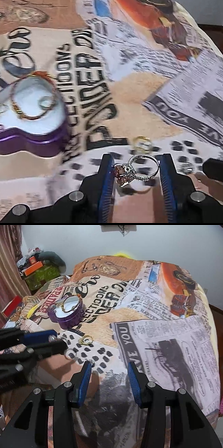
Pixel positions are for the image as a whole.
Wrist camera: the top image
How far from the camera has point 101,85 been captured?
0.860 ft

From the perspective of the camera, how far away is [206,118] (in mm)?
221

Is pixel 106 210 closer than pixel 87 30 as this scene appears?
Yes

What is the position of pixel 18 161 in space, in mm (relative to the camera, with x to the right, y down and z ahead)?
(-97, 50, 177)

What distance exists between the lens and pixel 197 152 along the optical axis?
6.67 inches

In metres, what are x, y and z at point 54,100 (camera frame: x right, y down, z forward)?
(-0.063, -0.012, 0.205)

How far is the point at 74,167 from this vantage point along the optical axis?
0.505 feet

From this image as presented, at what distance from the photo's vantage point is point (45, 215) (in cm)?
7.1

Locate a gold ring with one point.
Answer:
(142,143)

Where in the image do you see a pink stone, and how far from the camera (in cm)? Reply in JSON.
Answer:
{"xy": [122, 175], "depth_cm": 12.0}

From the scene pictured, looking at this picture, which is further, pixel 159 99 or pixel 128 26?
pixel 128 26

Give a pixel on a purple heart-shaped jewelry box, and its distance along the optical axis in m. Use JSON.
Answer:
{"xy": [28, 125], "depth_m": 0.180}

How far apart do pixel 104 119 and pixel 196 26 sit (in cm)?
54.1

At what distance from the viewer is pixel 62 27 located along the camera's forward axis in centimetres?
39.9

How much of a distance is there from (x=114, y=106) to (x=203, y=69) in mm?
239

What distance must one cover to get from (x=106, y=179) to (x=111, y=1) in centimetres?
64.2

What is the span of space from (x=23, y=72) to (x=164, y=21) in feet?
1.504

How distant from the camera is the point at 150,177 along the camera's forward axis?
14.9 centimetres

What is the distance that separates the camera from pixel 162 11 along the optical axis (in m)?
0.560

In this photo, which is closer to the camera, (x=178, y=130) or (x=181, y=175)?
(x=181, y=175)
